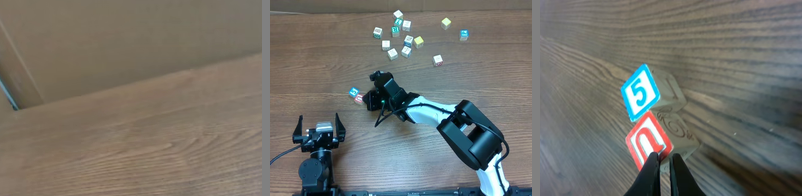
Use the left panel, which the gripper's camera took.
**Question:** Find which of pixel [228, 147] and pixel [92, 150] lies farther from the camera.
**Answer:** That's pixel [92, 150].

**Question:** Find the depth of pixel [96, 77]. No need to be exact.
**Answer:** Depth: 0.71 m.

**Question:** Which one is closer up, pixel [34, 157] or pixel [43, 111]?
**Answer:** It's pixel [34, 157].

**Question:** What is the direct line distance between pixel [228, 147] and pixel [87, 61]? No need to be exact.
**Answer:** Around 0.44 m.

